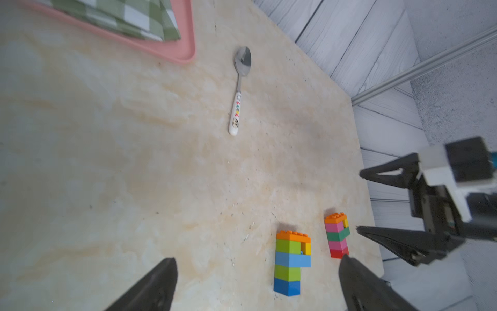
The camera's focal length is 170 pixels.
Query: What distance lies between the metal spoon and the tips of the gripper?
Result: Approximately 28.9 cm
